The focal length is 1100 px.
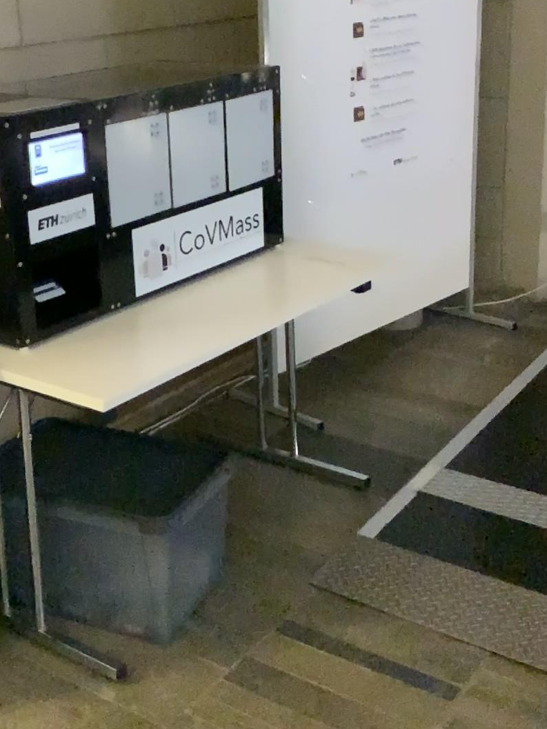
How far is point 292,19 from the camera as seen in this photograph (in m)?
3.43

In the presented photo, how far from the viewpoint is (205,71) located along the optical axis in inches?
151

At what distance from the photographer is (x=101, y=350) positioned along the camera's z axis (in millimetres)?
2393

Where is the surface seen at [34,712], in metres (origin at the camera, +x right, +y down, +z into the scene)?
(-0.51, 0.73, 2.39)

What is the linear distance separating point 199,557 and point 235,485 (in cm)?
69

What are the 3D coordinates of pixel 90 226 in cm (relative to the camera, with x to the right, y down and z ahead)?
(-42, -32, 251)

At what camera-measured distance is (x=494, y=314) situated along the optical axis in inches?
181

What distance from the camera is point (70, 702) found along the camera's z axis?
2.42m

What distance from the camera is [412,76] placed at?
3976 mm

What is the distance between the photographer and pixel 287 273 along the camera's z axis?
2.93 metres

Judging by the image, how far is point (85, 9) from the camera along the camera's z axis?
350 centimetres

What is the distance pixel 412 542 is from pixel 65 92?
167 cm

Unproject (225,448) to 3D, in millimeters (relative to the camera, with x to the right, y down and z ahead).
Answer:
(-152, 264, 3510)

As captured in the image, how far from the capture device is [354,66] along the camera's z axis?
12.1 ft

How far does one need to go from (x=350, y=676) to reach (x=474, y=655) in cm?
29
